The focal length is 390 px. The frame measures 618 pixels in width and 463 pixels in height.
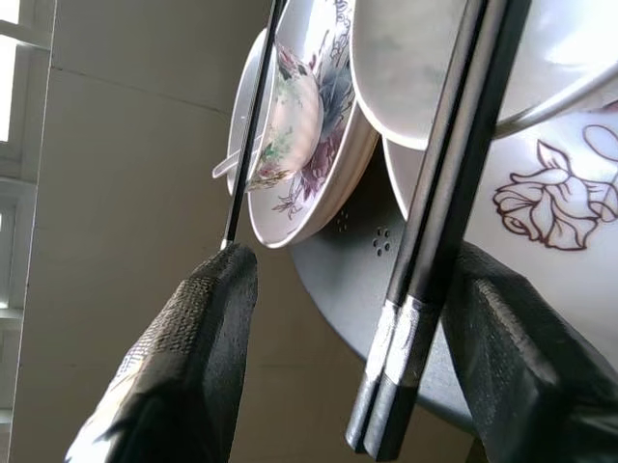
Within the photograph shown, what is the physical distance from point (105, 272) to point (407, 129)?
494mm

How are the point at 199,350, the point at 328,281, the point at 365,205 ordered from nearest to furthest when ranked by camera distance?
the point at 199,350, the point at 365,205, the point at 328,281

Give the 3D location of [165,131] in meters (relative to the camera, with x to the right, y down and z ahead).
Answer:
(-0.184, -0.125, 0.500)

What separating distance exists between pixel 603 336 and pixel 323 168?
8.24 inches

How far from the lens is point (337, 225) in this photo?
268 mm

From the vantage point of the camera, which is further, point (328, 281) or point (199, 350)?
point (328, 281)

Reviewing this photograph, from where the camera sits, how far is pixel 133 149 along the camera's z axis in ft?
1.62

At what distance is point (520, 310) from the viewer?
0.07 metres

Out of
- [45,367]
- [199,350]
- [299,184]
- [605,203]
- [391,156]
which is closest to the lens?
[199,350]

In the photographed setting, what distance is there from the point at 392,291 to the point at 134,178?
487 mm

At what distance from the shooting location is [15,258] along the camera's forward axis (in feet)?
1.83

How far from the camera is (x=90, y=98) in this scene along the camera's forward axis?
0.46m

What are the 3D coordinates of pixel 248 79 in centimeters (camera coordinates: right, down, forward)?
(-5.4, -13.6, 35.4)

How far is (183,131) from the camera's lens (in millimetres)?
508

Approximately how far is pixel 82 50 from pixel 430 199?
0.51 m

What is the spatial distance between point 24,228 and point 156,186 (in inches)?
8.44

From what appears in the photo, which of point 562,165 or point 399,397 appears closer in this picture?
point 399,397

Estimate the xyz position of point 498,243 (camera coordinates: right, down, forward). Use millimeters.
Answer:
(72, 6, 146)

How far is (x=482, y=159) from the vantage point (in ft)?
0.26

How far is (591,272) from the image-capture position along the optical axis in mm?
116

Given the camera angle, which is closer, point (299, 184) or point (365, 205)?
point (365, 205)

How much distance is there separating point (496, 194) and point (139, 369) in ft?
0.45

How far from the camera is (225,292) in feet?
0.24
